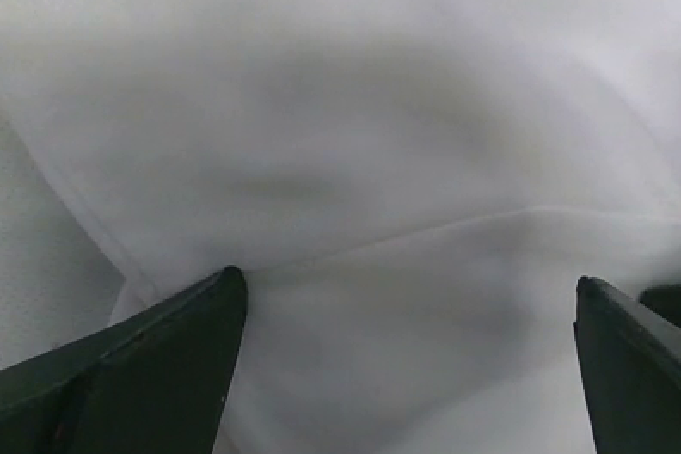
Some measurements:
Which way is the white cloth located at (x=420, y=119) from the fingertips, left or right, and how far?
=> right: 0.3 cm
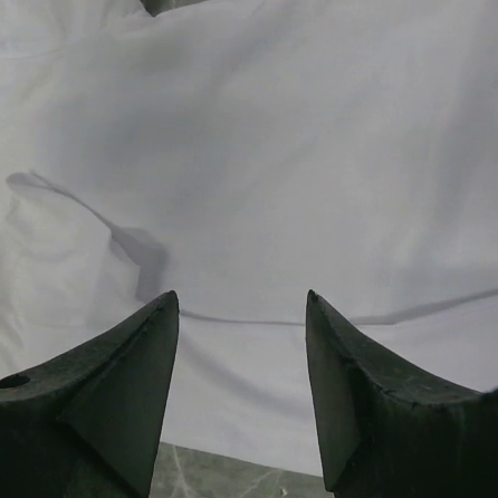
Which way is the white fabric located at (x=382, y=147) from the fingertips, left or right, and how far?
=> right: 7.7 cm
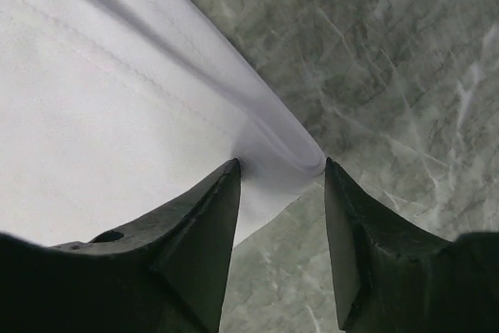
Which way is the white cloth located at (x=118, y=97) from the fingertips, left or right, and how far?
=> left: 5.9 cm
